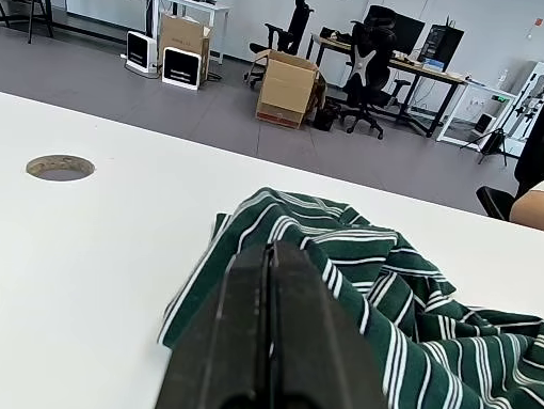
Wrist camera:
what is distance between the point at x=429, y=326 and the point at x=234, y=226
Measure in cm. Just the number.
15.9
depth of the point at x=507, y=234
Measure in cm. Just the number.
45.3
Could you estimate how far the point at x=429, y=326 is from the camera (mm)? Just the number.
229
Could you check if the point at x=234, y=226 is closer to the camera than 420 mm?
Yes
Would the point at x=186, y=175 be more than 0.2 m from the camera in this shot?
Yes
